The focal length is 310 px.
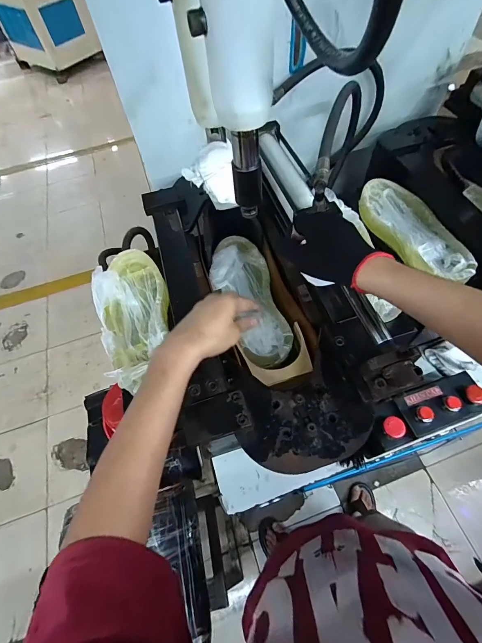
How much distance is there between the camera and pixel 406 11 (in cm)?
65.3

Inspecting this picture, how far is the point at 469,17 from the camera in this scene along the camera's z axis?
2.169 ft

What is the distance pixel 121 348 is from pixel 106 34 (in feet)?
1.754

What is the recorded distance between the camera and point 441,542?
121.6 centimetres

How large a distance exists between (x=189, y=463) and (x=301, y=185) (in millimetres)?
744

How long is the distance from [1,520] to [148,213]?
5.149ft

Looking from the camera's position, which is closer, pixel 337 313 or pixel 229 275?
pixel 337 313

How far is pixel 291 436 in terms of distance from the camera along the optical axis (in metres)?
0.407

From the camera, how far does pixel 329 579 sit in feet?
1.130

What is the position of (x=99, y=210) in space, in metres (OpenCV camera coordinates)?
(-1.061, -0.835, 2.313)

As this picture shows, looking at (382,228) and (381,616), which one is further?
(382,228)

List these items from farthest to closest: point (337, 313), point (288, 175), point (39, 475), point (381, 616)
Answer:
point (39, 475)
point (288, 175)
point (337, 313)
point (381, 616)

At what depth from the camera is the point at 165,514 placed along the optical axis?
0.693m

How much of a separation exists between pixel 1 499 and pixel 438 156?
2.046 meters

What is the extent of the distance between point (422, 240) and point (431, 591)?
21.22 inches

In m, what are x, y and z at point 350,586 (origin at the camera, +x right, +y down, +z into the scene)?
(0.110, 0.266, 0.319)

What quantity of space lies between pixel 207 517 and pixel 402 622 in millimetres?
876

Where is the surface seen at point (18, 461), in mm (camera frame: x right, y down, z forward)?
(-1032, 646, 1472)

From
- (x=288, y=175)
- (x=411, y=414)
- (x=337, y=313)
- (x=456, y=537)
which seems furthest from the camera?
(x=456, y=537)

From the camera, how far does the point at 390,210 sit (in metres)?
0.669

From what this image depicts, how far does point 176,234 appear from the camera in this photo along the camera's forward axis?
59.6 cm

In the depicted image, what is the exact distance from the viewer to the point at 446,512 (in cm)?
126.2

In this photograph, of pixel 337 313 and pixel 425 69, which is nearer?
pixel 337 313
